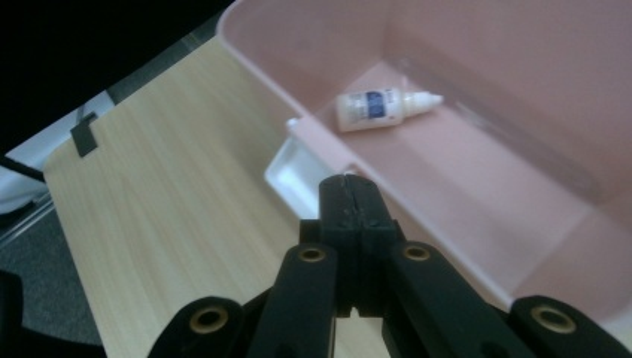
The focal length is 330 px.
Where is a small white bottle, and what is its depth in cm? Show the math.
Location: (376, 108)
Edges: (337, 114), (441, 99)
Apparent size = sqrt((441 - 337)**2 + (114 - 99)**2) = 105 px
Actual size ~ 8.4 cm
Depth = focal length * actual size / apparent size = 330 * 8.4 / 105 = 26.4 cm
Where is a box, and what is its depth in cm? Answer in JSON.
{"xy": [503, 170], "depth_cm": 23.9}
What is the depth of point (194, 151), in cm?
30.6
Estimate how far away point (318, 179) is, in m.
0.15
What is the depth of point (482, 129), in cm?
25.5
